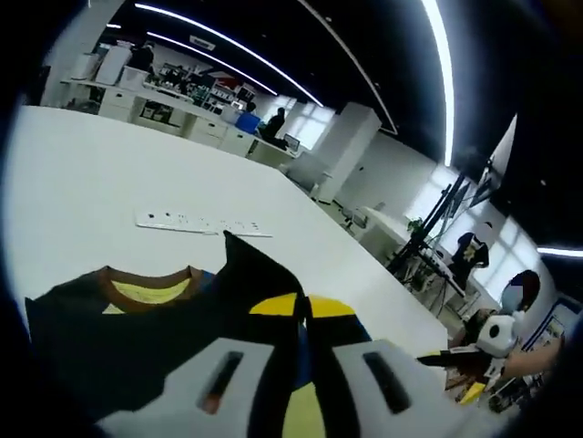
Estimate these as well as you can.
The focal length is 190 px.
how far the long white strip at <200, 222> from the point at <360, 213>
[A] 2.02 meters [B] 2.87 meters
[B] 2.87 meters
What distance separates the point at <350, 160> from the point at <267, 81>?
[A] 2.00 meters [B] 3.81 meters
[B] 3.81 meters
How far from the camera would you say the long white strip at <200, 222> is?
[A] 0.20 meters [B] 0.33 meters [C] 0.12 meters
[B] 0.33 meters
